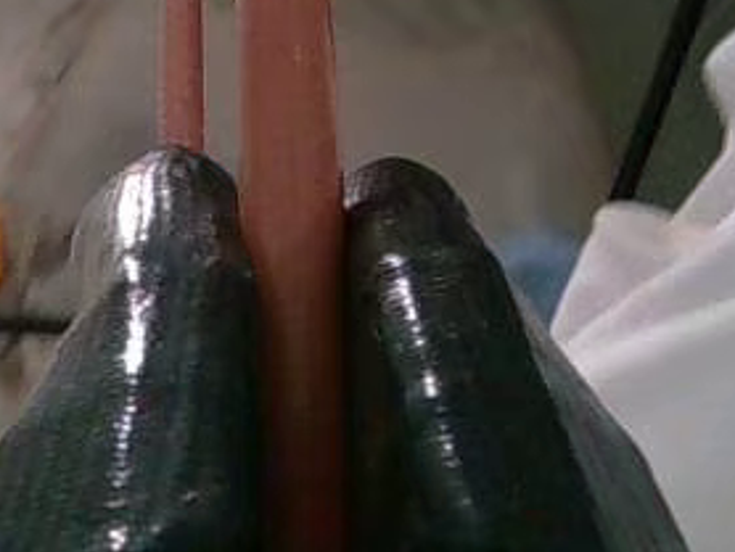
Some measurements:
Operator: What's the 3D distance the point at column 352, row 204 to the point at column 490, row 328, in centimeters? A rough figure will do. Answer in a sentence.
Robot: The Euclidean distance from the point at column 352, row 204 to the point at column 490, row 328 measures 2cm.
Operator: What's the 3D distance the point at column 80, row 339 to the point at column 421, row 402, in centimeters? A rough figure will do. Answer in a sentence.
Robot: The Euclidean distance from the point at column 80, row 339 to the point at column 421, row 402 measures 2cm.
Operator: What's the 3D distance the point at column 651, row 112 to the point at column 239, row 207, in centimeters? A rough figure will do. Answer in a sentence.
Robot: The Euclidean distance from the point at column 651, row 112 to the point at column 239, row 207 measures 77cm.
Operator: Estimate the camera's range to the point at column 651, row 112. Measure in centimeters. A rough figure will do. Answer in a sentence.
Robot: The distance from the camera to the point at column 651, row 112 is 82cm.
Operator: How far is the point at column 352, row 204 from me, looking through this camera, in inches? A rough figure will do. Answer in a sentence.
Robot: The point at column 352, row 204 lies at roughly 3in from the camera.
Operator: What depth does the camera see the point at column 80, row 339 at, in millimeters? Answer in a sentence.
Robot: Seen from the camera, the point at column 80, row 339 lies at a depth of 67mm.
